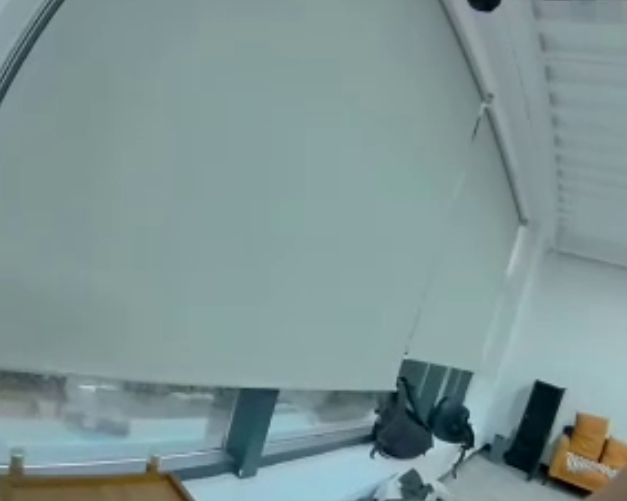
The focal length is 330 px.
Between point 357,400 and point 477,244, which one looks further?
point 477,244

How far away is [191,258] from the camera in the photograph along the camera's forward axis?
0.827m

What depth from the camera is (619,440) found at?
231.7 centimetres

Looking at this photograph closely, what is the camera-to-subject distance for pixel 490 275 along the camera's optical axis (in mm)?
2800

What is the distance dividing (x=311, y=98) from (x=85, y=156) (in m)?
0.663

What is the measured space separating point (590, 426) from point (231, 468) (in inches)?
153.15

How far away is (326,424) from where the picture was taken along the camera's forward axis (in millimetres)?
1625

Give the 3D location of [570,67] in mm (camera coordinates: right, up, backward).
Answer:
(1651, 1365, -1836)

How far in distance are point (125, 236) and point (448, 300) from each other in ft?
6.432

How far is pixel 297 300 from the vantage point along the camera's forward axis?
110.7cm

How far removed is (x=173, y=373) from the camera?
79.7cm

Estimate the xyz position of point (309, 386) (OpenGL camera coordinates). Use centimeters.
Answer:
(-2.7, -50.6, -118.2)

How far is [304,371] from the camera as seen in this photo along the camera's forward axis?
3.800 feet

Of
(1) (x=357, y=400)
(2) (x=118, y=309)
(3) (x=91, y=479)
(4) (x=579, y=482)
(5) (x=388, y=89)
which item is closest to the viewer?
(3) (x=91, y=479)

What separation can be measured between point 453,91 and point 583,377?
3478mm

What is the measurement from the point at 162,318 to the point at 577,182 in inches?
148.24

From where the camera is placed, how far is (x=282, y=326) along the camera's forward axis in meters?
1.066

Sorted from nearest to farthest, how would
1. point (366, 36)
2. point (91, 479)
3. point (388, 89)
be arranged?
point (91, 479) → point (366, 36) → point (388, 89)

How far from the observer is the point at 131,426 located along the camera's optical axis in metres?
1.019

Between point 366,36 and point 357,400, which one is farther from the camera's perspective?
point 357,400

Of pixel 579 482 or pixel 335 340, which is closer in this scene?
pixel 335 340

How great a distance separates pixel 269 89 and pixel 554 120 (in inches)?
102.37

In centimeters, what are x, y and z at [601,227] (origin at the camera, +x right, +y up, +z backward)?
(339.4, 47.4, -319.4)
